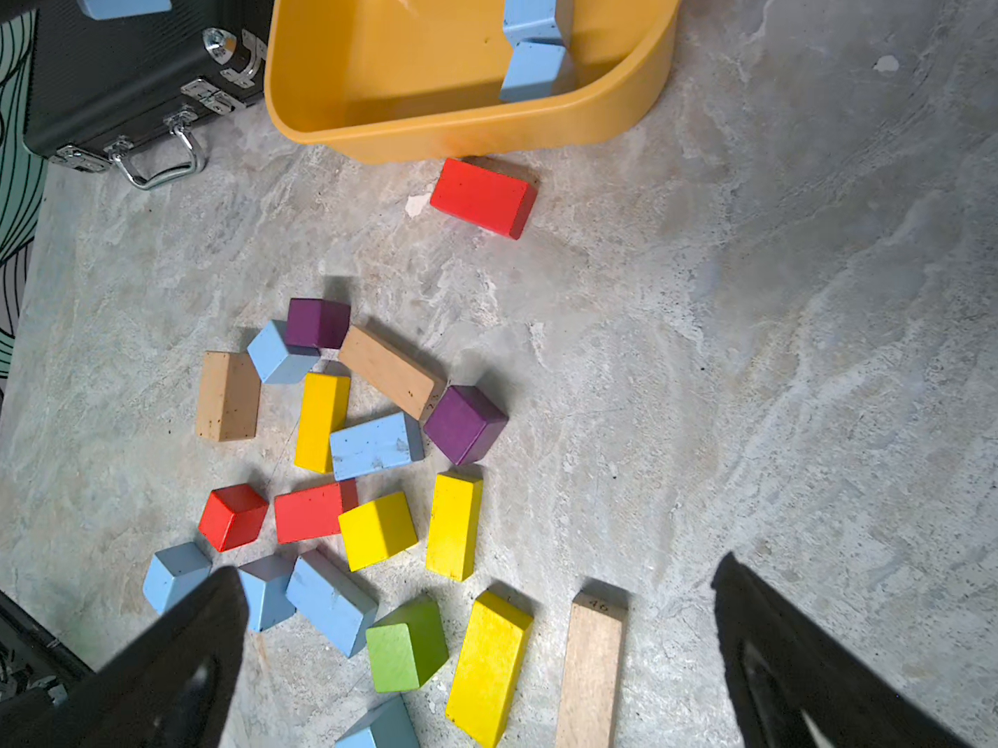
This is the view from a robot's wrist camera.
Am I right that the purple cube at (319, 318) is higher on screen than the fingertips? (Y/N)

Y

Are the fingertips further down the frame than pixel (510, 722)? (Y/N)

N

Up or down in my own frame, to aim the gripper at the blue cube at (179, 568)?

Down

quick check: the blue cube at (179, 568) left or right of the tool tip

Left

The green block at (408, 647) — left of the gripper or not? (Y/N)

Y

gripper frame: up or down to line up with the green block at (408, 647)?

Down

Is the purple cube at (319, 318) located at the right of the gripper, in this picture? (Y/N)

N

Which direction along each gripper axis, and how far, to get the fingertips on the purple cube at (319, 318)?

3.9 inches to the left, 1.8 inches down, 8.4 inches forward

